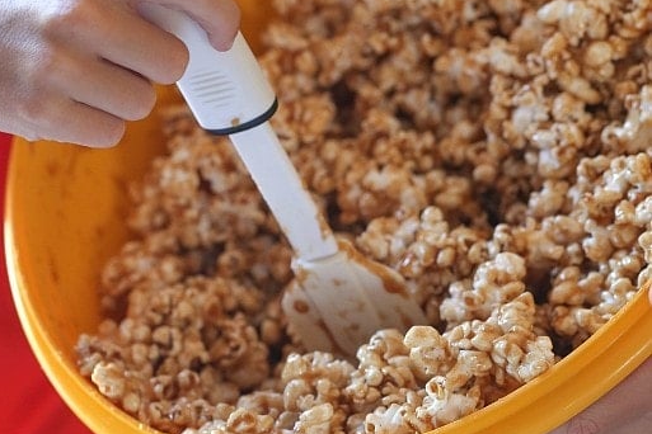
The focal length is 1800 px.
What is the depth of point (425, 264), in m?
0.938
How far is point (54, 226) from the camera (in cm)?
100.5
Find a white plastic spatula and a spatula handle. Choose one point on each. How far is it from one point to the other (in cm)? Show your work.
White plastic spatula: pixel (319, 259), depth ≈ 95.0 cm
Spatula handle: pixel (248, 127), depth ≈ 88.8 cm
Gap in the image plane ≈ 6.8 cm
Depth gap = 95.0 − 88.8 = 6.2 cm
Total distance = √(gap in the image plane² + depth gap²) = √(6.8² + 6.2²) = 9.2 cm
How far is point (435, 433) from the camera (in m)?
0.838
